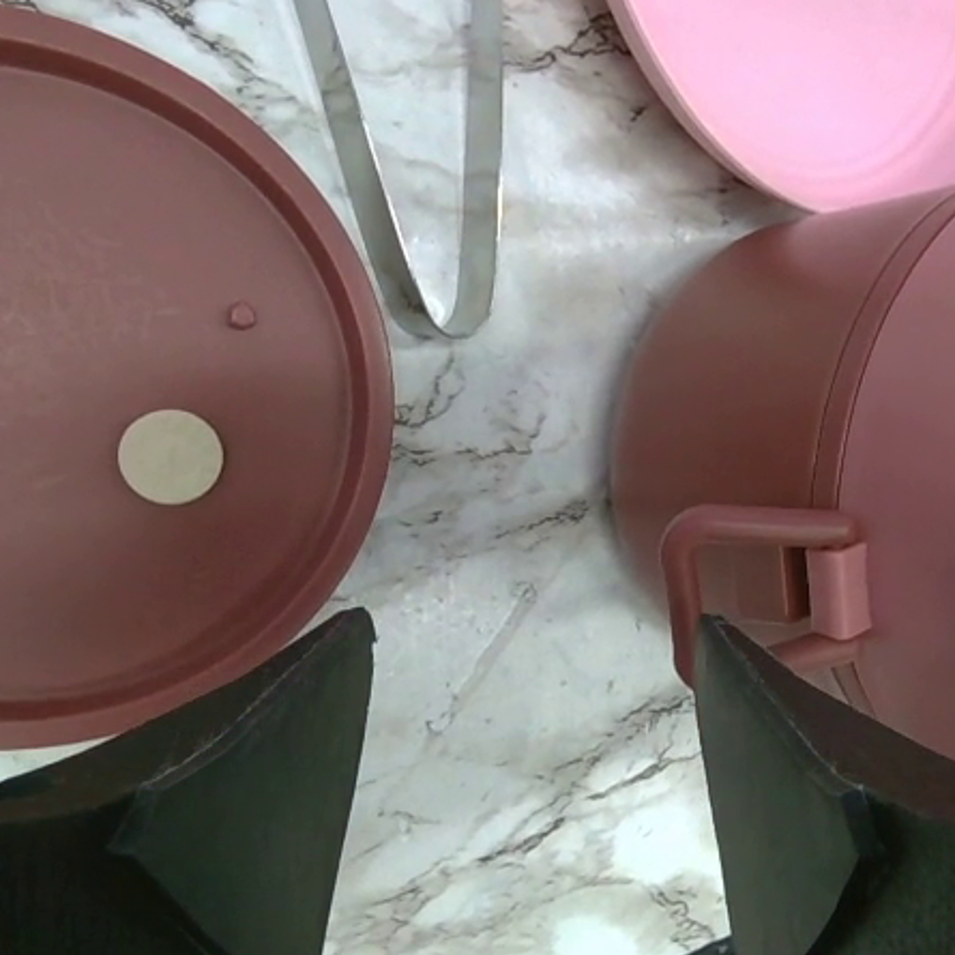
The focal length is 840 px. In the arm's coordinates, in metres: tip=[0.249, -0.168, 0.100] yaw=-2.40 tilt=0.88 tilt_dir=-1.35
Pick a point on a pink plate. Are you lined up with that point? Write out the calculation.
Pink plate: pixel (831, 101)
Where the gripper would land if lowered straight down: (371, 557)
Error right in the image ≈ 0.156 m
Error up in the image ≈ 0.139 m
Image right, in the arm's axes = (cos(yaw), sin(yaw)) = (cos(-2.40), sin(-2.40)) = (-0.737, -0.675)
Image up, in the arm's axes = (-sin(yaw), cos(yaw)) = (0.675, -0.737)
Move = error right × image right + error up × image up = 0.156 × (-0.737, -0.675) + 0.139 × (0.675, -0.737) = (-0.021, -0.208) m
New position = tip + move = (0.249, -0.168) + (-0.021, -0.208) = (0.228, -0.376) m
Length of the move = √((-0.021)² + (-0.208)²) = 0.209 m
Lined up (within 0.02 m)? 0.209 ≥ 0.02, so no
